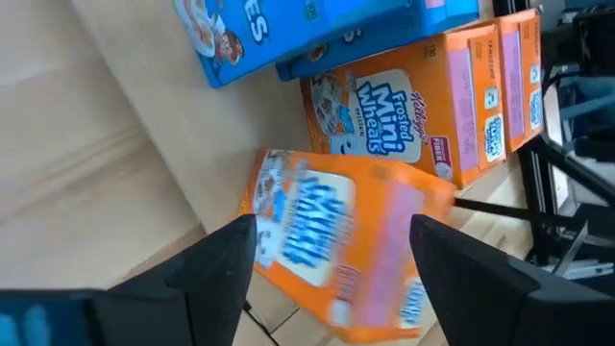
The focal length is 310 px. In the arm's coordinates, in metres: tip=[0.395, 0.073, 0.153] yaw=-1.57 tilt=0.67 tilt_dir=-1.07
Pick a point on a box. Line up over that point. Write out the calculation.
Box: pixel (335, 239)
Going straight down, the gripper lands at: (225, 198)
Error right in the image ≈ 0.020 m
Error up in the image ≈ -0.012 m
Image right, in the arm's axes = (cos(yaw), sin(yaw)) = (cos(-1.57), sin(-1.57)) = (0.001, -1.000)
Image up, in the arm's axes = (-sin(yaw), cos(yaw)) = (1.000, 0.001)
Move = error right × image right + error up × image up = 0.020 × (0.001, -1.000) + (-0.012) × (1.000, 0.001) = (-0.012, -0.020) m
Goal = tip + move = (0.395, 0.073) + (-0.012, -0.020) = (0.383, 0.053) m
Distance to move = √((-0.012)² + (-0.020)²) = 0.023 m
Lined up before moving (within 0.02 m)? 0.023 ≥ 0.02, so no
